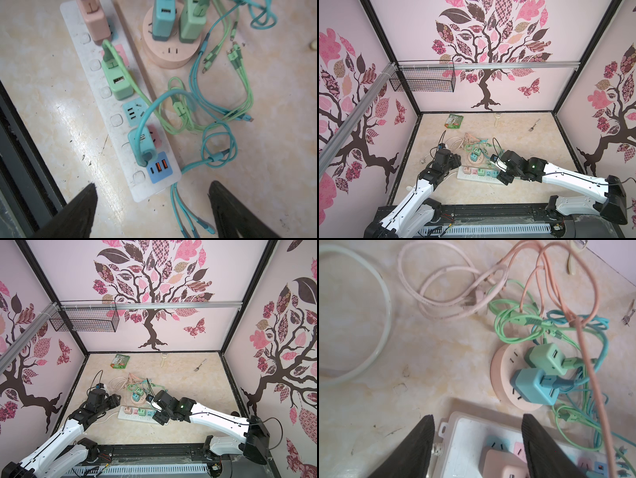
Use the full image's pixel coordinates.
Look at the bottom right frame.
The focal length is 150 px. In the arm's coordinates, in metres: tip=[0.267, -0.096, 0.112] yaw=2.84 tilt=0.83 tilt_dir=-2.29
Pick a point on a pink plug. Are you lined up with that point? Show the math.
Pink plug: at (503, 464)
Spot straight below the gripper: (440, 405)
Offset right in the picture ≈ 0.046 m
Offset up in the picture ≈ -0.043 m
Picture right, in the arm's axes = (cos(yaw), sin(yaw)) = (cos(2.84), sin(2.84)) = (-0.955, 0.297)
Picture up, in the arm's axes = (-sin(yaw), cos(yaw)) = (-0.297, -0.955)
Move = offset right × picture right + offset up × picture up = 0.046 × (-0.955, 0.297) + (-0.043) × (-0.297, -0.955) = (-0.031, 0.055) m
Target = tip + move = (0.267, -0.096) + (-0.031, 0.055) = (0.236, -0.041) m
Distance to move = √((-0.031)² + 0.055²) = 0.063 m
Lined up (within 0.02 m)? 0.063 ≥ 0.02, so no
